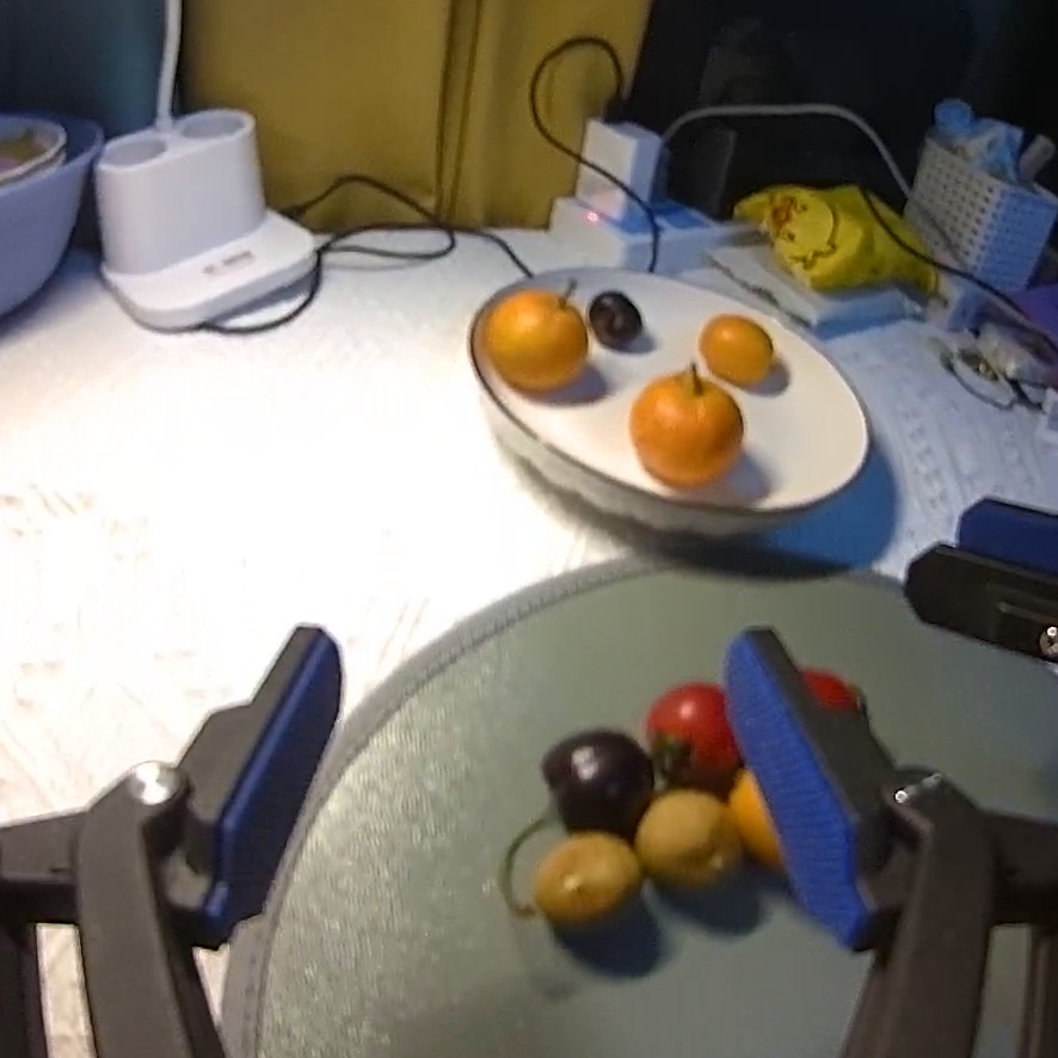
Pick the farther one: the white plate at (804, 450) or the white basket. white basket
What gripper opening do I need for the orange at (537, 332)? I need it in cm. 4.3
Need depth of the orange at (537, 332) from the camera. I need it in cm. 29.1
